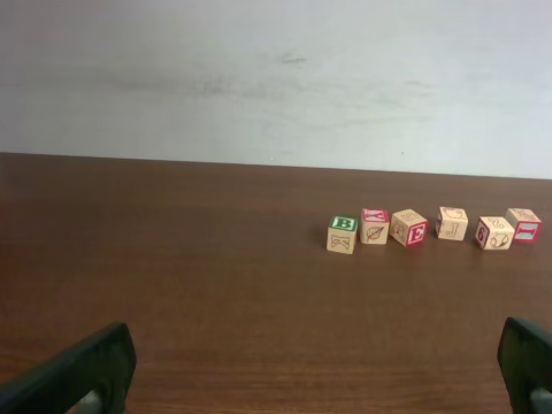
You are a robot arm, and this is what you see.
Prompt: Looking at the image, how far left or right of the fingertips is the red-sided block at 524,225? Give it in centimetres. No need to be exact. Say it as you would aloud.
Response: Twenty-five centimetres to the right

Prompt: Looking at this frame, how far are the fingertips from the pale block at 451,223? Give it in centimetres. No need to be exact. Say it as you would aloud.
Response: Thirty-eight centimetres

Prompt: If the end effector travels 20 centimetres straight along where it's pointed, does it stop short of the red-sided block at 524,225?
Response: Yes

